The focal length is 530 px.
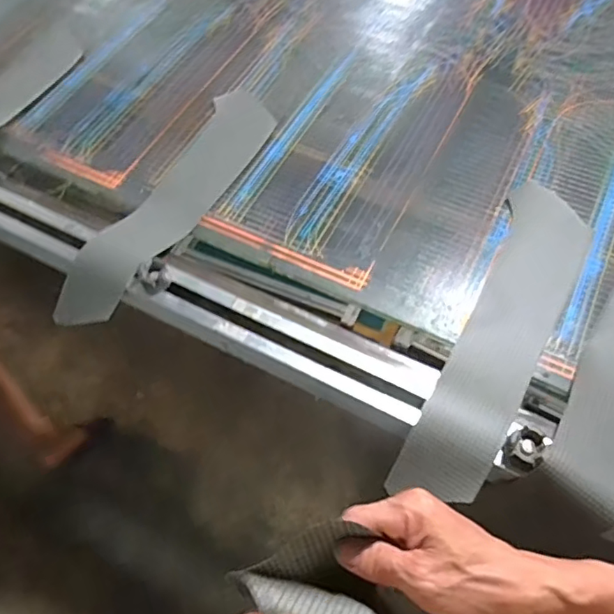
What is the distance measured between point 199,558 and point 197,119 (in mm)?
923

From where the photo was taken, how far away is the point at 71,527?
1179 mm

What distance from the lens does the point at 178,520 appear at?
3.959 ft

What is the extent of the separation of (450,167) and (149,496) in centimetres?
97.1

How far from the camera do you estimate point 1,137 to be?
0.784 metres

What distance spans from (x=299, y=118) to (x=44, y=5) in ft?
1.819

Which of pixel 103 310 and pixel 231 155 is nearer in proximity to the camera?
pixel 103 310

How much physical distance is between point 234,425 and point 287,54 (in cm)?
81.3

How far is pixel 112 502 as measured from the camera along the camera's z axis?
3.963ft

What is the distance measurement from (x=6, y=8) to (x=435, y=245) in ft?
2.881

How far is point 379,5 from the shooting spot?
923mm

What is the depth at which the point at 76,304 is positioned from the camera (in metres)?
0.635

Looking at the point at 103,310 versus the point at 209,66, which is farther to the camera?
the point at 209,66

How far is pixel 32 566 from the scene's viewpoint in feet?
3.776

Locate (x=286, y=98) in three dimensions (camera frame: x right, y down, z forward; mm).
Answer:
(-31, -320, 813)

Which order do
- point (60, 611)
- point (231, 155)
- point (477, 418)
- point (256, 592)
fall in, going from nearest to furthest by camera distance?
point (256, 592) → point (477, 418) → point (231, 155) → point (60, 611)

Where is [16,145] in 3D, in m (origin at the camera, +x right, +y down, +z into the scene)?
(-0.426, -0.237, 0.778)

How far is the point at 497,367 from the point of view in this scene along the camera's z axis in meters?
0.582

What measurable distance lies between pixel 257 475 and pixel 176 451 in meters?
0.197

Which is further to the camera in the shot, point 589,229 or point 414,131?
point 414,131

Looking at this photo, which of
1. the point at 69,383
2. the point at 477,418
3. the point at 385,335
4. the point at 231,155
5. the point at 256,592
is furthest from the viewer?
the point at 69,383

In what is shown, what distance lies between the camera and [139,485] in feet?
4.014

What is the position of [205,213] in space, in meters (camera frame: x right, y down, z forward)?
(-0.136, -0.126, 0.712)
